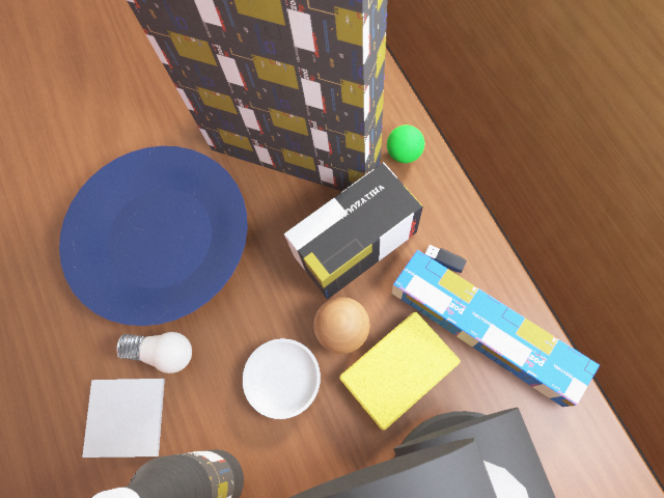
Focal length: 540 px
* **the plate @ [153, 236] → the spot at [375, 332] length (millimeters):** 275
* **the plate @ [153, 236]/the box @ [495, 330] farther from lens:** plate
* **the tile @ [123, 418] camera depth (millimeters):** 555
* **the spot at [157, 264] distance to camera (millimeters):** 608
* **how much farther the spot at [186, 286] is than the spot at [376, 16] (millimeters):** 214
